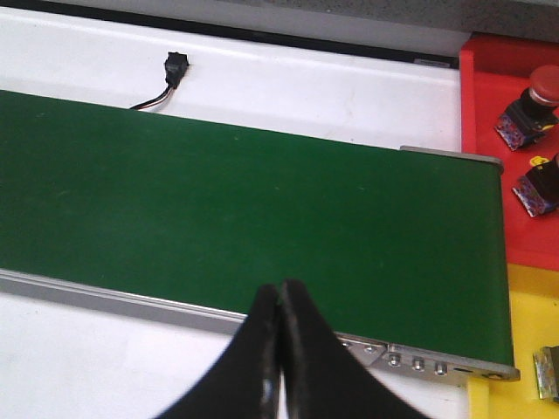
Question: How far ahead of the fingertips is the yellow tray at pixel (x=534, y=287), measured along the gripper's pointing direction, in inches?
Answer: 7.9

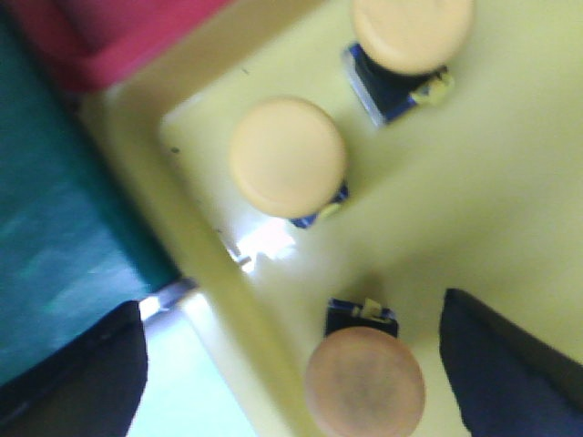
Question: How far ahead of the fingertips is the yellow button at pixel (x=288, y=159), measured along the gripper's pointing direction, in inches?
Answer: 1.6

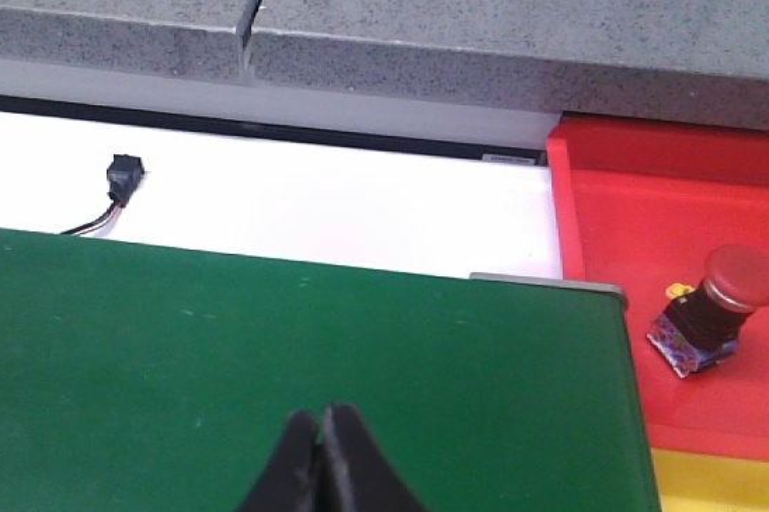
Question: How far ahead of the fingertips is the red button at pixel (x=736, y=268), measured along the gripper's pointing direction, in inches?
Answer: 9.2

